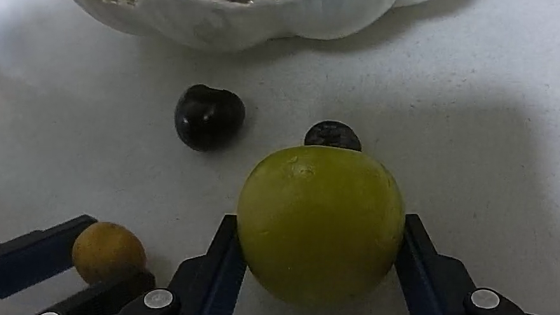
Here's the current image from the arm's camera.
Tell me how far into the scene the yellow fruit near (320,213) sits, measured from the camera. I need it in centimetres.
9.1 cm
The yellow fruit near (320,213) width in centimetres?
4.4 cm
